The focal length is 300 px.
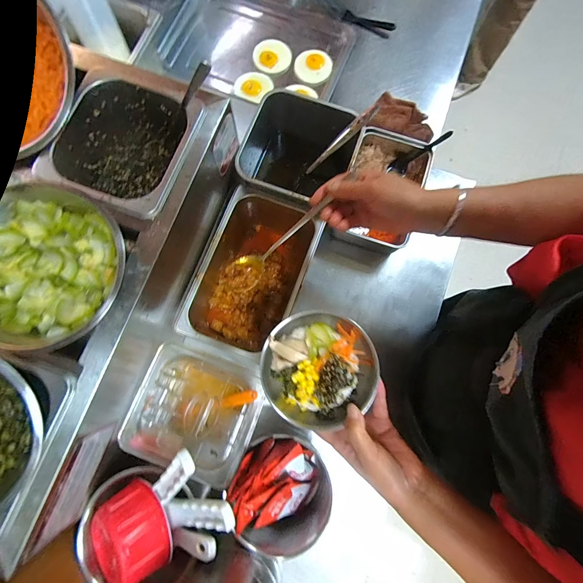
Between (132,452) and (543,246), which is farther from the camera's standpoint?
(132,452)

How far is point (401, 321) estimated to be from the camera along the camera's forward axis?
55.1 cm

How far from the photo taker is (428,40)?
0.716 metres

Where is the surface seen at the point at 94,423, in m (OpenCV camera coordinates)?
(-0.264, 0.177, 0.403)

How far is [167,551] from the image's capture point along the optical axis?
380 millimetres

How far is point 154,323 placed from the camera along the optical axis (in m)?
0.462

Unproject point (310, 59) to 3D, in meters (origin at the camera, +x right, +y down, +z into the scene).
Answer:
(0.044, -0.533, 0.693)

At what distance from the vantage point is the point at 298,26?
2.325ft

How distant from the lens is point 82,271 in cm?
35.1

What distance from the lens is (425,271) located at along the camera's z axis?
0.578m

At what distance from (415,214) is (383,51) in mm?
612

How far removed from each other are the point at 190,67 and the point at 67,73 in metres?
0.434

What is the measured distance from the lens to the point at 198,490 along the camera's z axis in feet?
1.333

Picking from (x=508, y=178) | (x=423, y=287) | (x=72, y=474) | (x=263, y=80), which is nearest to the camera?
(x=72, y=474)

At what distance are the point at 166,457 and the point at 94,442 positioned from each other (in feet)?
0.315

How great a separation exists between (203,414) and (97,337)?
17.8cm

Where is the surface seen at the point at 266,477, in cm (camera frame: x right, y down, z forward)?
(-3.5, 26.0, 42.2)

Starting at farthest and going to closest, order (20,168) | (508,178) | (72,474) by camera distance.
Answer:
1. (508,178)
2. (20,168)
3. (72,474)

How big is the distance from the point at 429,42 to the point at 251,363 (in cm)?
84.3

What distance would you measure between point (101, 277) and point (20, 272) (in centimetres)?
8.3

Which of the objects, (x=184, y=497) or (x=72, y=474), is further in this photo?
(x=184, y=497)

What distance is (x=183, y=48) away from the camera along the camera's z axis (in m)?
0.698
